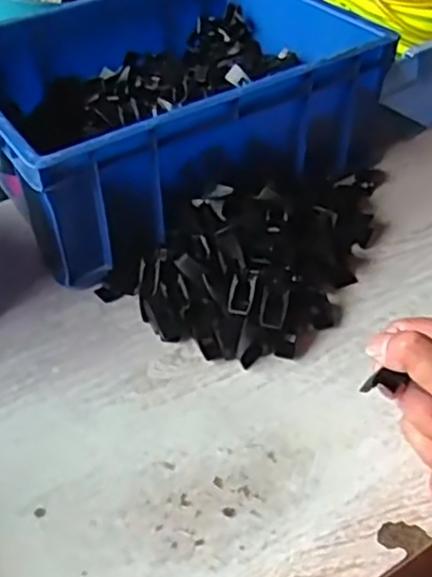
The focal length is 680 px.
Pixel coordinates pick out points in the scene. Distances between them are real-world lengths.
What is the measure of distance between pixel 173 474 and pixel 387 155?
0.402m

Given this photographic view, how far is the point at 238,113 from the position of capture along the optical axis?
1.749ft

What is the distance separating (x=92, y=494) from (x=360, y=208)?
340 millimetres

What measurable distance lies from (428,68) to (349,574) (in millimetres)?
812

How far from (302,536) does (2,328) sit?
270 millimetres

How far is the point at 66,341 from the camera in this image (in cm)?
50.9

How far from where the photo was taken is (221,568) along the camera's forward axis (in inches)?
15.04

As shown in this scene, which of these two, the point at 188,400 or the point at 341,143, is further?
the point at 341,143

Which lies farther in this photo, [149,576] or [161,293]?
[161,293]

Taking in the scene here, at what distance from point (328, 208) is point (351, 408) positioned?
0.191 m

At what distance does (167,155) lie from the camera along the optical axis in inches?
20.59

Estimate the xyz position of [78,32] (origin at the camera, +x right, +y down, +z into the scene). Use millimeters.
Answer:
(-137, -254, 669)

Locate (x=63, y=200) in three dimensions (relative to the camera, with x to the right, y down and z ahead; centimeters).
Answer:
(-11.0, -6.4, 48.8)

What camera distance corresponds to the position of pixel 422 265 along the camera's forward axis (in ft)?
1.842

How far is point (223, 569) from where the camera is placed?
1.251 feet

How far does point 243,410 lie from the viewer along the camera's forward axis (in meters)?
0.462

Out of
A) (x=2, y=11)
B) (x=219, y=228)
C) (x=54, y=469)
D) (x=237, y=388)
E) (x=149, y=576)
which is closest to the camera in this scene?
(x=149, y=576)

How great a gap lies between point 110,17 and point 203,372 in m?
0.398

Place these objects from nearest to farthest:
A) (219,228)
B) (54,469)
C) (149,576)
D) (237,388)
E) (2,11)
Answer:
(149,576) → (54,469) → (237,388) → (219,228) → (2,11)

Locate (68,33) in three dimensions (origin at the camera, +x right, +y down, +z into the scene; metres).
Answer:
(-0.145, -0.251, 0.663)

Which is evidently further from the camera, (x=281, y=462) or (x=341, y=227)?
(x=341, y=227)

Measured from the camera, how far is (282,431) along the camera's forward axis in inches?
17.68

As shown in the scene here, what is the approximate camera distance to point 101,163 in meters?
0.487
